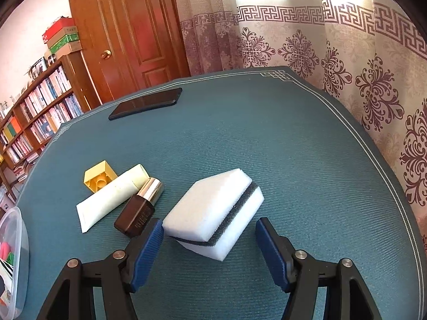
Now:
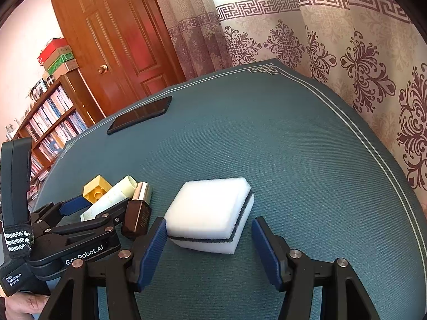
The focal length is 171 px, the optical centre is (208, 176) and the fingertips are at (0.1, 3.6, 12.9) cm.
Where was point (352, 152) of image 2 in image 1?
[359, 165]
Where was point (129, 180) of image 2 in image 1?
[141, 169]
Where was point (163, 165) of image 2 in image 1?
[178, 158]
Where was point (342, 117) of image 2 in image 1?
[351, 132]
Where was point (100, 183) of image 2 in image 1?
[106, 169]
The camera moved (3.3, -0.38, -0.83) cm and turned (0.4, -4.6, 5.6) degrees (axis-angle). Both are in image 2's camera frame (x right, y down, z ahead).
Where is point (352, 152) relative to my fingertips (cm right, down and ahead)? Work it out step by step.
Same point in image 1: (359, 165)
Lens distortion: too large to triangulate
Depth by eye ~ 13.2 cm
Right of the camera ~ 15.3 cm
Down from the camera ~ -2.5 cm
From the fingertips = (right, down, depth) - fingertips = (15.3, -2.5, 13.2) - (0.1, 3.6, 12.9) = (15.2, -6.1, 0.3) cm
Would the fingertips close on that exact spot? no
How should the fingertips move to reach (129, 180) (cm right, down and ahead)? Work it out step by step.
Same point in image 1: (141, 169)
Lens distortion: too large to triangulate
Depth by eye ~ 17.3 cm
Right of the camera ~ -8.7 cm
Down from the camera ~ 0.5 cm
From the fingertips = (right, down, depth) - fingertips = (-8.7, 0.5, 17.3) - (0.1, 3.6, 12.9) = (-8.8, -3.1, 4.4) cm
Would the fingertips close on that exact spot? no
